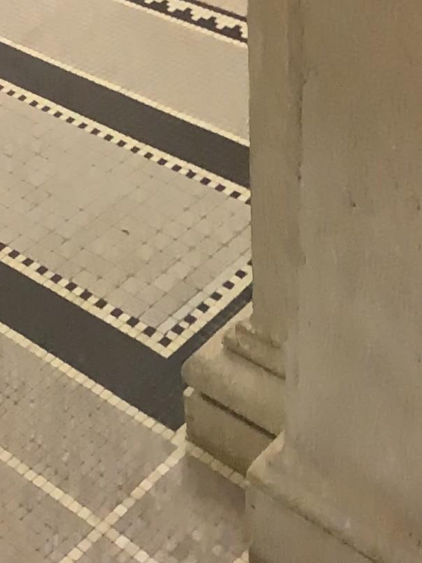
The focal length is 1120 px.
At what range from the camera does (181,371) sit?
6.23 ft

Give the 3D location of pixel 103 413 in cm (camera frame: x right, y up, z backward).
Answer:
(-18, -22, -189)

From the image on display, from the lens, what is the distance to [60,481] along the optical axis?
1782mm

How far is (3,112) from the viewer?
2.57 metres

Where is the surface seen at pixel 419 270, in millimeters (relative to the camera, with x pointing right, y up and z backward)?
(207, 11, -1132)

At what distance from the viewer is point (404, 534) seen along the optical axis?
1.40 metres

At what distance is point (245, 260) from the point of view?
209 centimetres

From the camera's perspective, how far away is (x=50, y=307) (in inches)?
81.7

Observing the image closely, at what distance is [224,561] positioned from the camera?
1.66 m

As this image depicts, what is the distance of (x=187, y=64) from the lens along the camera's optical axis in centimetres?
268

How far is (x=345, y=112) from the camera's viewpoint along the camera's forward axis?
3.53 feet
